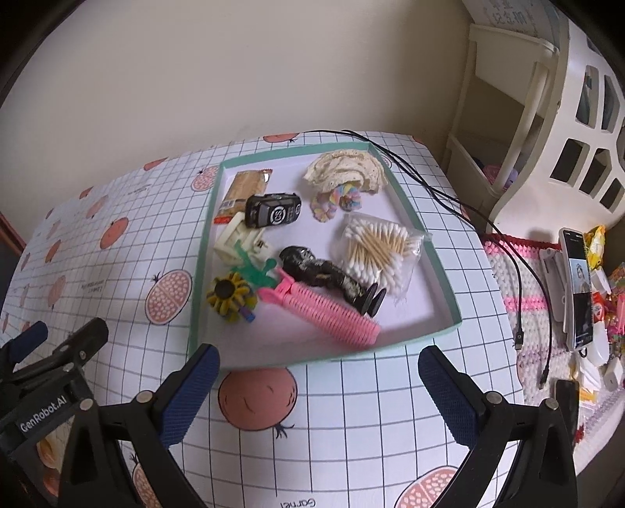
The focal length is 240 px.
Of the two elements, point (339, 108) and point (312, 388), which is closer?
point (312, 388)

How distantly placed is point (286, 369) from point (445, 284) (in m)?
0.161

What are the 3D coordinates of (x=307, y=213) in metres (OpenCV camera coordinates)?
(-0.010, -0.072, 0.281)

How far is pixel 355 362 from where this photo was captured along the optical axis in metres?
0.193

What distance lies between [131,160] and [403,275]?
66.4cm

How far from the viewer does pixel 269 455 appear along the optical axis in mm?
153

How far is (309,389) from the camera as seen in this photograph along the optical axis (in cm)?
18.3

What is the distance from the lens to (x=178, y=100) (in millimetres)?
341

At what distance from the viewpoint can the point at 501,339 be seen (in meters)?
0.190

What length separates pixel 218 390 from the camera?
0.183m

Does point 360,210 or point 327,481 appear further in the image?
point 360,210

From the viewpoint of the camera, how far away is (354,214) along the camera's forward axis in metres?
0.252

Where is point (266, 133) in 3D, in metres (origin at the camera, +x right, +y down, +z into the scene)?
(-0.104, -0.300, 0.439)

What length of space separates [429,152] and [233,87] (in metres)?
0.395

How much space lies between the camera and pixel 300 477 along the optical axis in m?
0.142

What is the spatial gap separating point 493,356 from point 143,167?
693 millimetres

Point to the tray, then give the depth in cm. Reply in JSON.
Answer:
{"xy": [437, 269], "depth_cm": 20.9}

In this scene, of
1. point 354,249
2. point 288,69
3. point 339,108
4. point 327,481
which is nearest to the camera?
point 327,481
